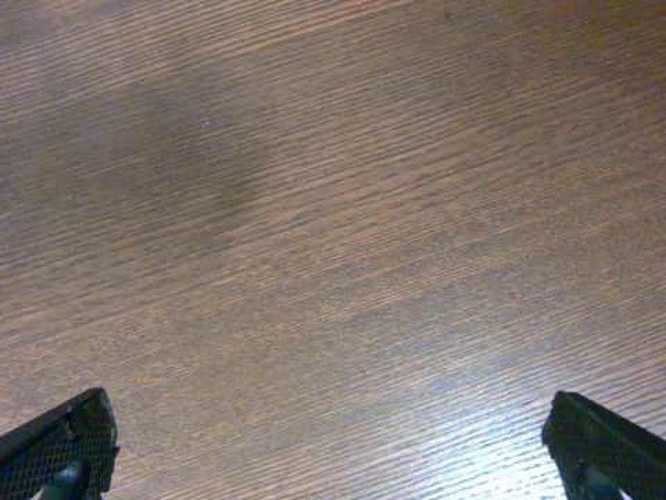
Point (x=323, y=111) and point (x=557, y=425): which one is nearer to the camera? point (x=557, y=425)
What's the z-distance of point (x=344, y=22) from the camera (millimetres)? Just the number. 230
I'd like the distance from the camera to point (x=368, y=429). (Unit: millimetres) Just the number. 213
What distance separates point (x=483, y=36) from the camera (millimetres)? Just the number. 235
